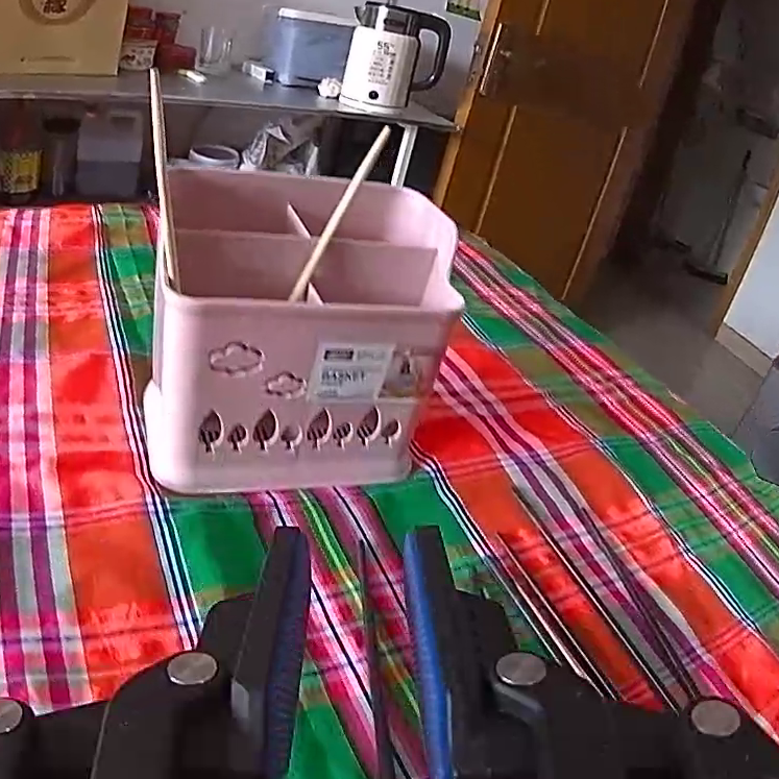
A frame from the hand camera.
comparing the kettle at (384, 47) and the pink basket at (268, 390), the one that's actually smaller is the pink basket.
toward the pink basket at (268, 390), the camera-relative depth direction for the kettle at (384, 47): closer
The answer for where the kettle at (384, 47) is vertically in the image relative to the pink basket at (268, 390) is up.
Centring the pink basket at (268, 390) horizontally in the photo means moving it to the right.
